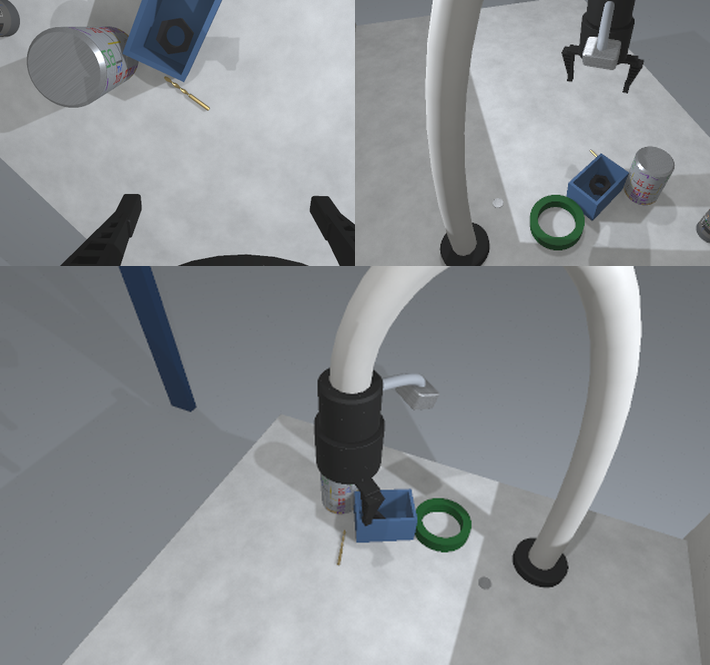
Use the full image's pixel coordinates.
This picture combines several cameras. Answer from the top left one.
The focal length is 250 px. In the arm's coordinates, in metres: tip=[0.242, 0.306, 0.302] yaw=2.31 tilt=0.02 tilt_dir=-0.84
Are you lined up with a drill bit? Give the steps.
Drill bit: pixel (187, 93)
Going straight down, the gripper lands at: (218, 101)
Offset right in the picture ≈ -0.042 m
Offset up in the picture ≈ 0.011 m
Picture right, in the arm's axes = (cos(yaw), sin(yaw)) = (cos(2.31), sin(2.31)) = (-0.674, 0.739)
Picture up, in the arm's axes = (-sin(yaw), cos(yaw)) = (-0.739, -0.674)
Move = offset right × picture right + offset up × picture up = -0.042 × (-0.674, 0.739) + 0.011 × (-0.739, -0.674) = (0.020, -0.038) m
New position = tip + move = (0.242, 0.306) + (0.020, -0.038) = (0.262, 0.268) m
Length of the move = √(0.020² + (-0.038)²) = 0.043 m
Lined up (within 0.02 m)? 0.043 ≥ 0.02, so no
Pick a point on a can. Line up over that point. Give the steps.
Can: pixel (79, 63)
Going straight down, the gripper lands at: (218, 101)
Offset right in the picture ≈ -0.126 m
Offset up in the picture ≈ 0.066 m
Picture right, in the arm's axes = (cos(yaw), sin(yaw)) = (cos(2.31), sin(2.31)) = (-0.674, 0.739)
Picture up, in the arm's axes = (-sin(yaw), cos(yaw)) = (-0.739, -0.674)
Move = offset right × picture right + offset up × picture up = -0.126 × (-0.674, 0.739) + 0.066 × (-0.739, -0.674) = (0.036, -0.138) m
New position = tip + move = (0.242, 0.306) + (0.036, -0.138) = (0.278, 0.168) m
Length of the move = √(0.036² + (-0.138)²) = 0.143 m
Lined up before the move (within 0.02 m)? 0.143 ≥ 0.02, so no
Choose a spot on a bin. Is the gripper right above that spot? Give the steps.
Bin: pixel (173, 3)
Going straight down, the gripper lands at: (218, 101)
Offset right in the picture ≈ -0.056 m
Offset up in the picture ≈ 0.123 m
Picture right, in the arm's axes = (cos(yaw), sin(yaw)) = (cos(2.31), sin(2.31)) = (-0.674, 0.739)
Picture up, in the arm's axes = (-sin(yaw), cos(yaw)) = (-0.739, -0.674)
Move = offset right × picture right + offset up × picture up = -0.056 × (-0.674, 0.739) + 0.123 × (-0.739, -0.674) = (-0.053, -0.124) m
New position = tip + move = (0.242, 0.306) + (-0.053, -0.124) = (0.189, 0.182) m
Length of the move = √((-0.053)² + (-0.124)²) = 0.135 m
Lined up (within 0.02 m)? 0.135 ≥ 0.02, so no
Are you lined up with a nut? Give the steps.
Nut: pixel (165, 40)
Going straight down, the gripper lands at: (218, 101)
Offset right in the picture ≈ -0.065 m
Offset up in the picture ≈ 0.081 m
Picture right, in the arm's axes = (cos(yaw), sin(yaw)) = (cos(2.31), sin(2.31)) = (-0.674, 0.739)
Picture up, in the arm's axes = (-sin(yaw), cos(yaw)) = (-0.739, -0.674)
Move = offset right × picture right + offset up × picture up = -0.065 × (-0.674, 0.739) + 0.081 × (-0.739, -0.674) = (-0.016, -0.103) m
New position = tip + move = (0.242, 0.306) + (-0.016, -0.103) = (0.226, 0.203) m
Length of the move = √((-0.016)² + (-0.103)²) = 0.104 m
Lined up (within 0.02 m)? 0.104 ≥ 0.02, so no
